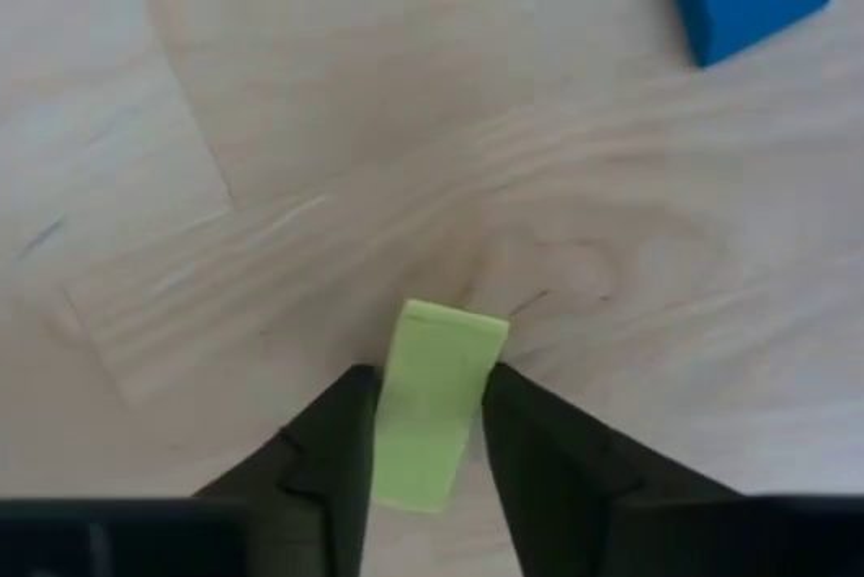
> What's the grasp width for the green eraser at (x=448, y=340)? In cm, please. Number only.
1.7
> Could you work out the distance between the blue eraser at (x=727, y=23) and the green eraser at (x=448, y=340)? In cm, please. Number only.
6.9
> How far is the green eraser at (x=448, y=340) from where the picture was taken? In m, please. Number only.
0.093
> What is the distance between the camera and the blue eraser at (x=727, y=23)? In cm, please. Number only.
8.5
